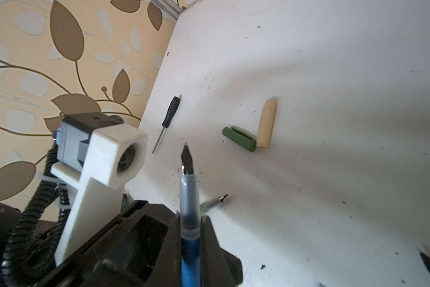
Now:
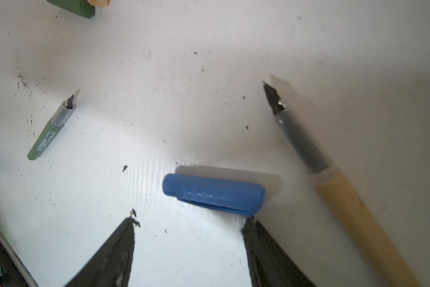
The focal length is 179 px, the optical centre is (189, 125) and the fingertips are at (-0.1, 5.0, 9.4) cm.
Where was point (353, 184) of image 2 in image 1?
out of view
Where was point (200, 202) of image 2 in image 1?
out of view
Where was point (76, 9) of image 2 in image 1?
[246, 146]
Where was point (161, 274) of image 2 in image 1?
out of view
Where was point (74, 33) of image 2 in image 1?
[235, 155]
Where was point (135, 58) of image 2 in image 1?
[285, 187]
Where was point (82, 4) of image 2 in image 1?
[251, 145]
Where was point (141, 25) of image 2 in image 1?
[294, 168]
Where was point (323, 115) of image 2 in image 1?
out of view
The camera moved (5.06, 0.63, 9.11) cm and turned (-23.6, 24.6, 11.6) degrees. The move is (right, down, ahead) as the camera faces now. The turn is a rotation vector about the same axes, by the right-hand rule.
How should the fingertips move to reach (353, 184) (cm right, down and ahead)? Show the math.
Same point in image 1: out of view, so can't triangulate
Depth by eye ~ 7.5 cm
Right of the camera ~ 6.8 cm
Down from the camera ~ 2.3 cm
Offset = (right, down, depth) - fingertips = (6.8, 2.3, 7.5) - (-0.1, 5.0, 9.4) = (6.9, -2.7, -1.9) cm
If I closed now, would that point be between the fingertips? no
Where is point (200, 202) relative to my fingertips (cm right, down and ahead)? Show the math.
Same point in image 1: out of view, so can't triangulate
Depth by eye ~ 10.2 cm
Right of the camera ~ 0.6 cm
Down from the camera ~ 4.1 cm
Offset = (right, down, depth) - fingertips = (0.6, 4.1, 10.2) - (-0.1, 5.0, 9.4) = (0.7, -0.9, 0.8) cm
If I closed now, would that point be between the fingertips? maybe
